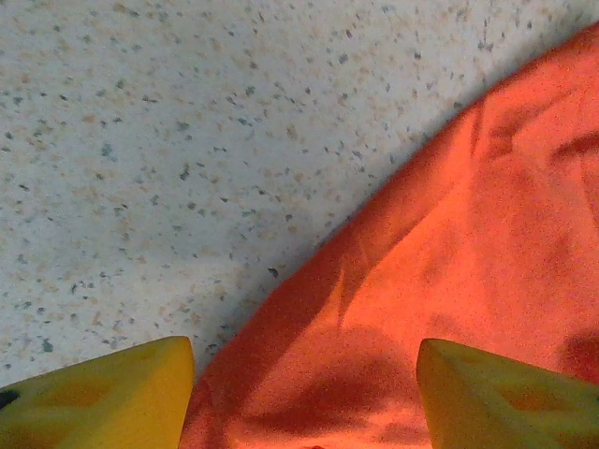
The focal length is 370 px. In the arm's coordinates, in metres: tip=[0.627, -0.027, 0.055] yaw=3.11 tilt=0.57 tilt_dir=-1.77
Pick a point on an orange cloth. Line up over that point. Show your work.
Orange cloth: pixel (473, 252)
Going straight down, the gripper lands at: (297, 338)
Error right in the picture ≈ 0.065 m
Error up in the picture ≈ 0.028 m
Picture right, in the arm's axes = (cos(yaw), sin(yaw)) = (cos(3.11), sin(3.11)) = (-1.000, 0.032)
Picture up, in the arm's axes = (-sin(yaw), cos(yaw)) = (-0.032, -1.000)
Move = error right * picture right + error up * picture up = 0.065 * (-1.000, 0.032) + 0.028 * (-0.032, -1.000) = (-0.066, -0.026) m
Target = tip + move = (0.627, -0.027) + (-0.066, -0.026) = (0.561, -0.053) m
Distance to move = sqrt((-0.066)^2 + (-0.026)^2) = 0.071 m
Lined up before moving (within 0.02 m)? 0.071 >= 0.02, so no
